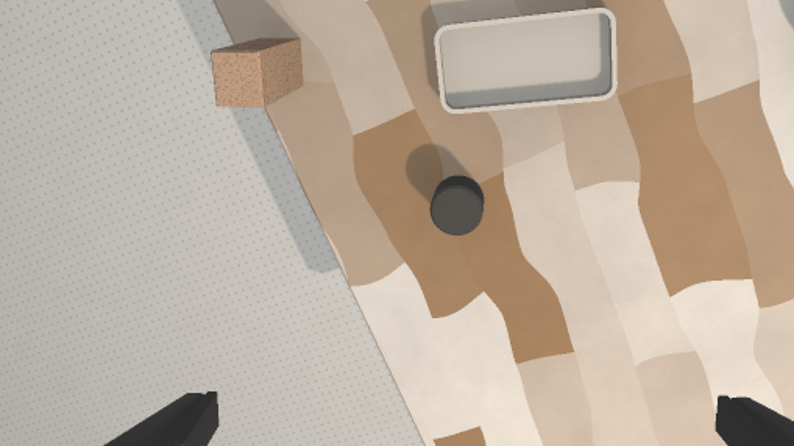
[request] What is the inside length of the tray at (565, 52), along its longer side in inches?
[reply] 3.3 in.
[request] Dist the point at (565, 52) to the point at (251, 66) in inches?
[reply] 6.1 in.
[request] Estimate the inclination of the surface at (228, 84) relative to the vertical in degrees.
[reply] 90°.
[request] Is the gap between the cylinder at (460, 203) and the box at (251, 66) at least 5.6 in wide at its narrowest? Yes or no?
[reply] No.
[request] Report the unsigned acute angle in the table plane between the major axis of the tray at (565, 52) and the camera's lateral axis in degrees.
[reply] 7°.
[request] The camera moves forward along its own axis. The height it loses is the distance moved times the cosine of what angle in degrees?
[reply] 22°.
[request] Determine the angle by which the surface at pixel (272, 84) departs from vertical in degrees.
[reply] 0°.
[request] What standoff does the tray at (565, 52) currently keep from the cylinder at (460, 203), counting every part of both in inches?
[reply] 1.4 in.
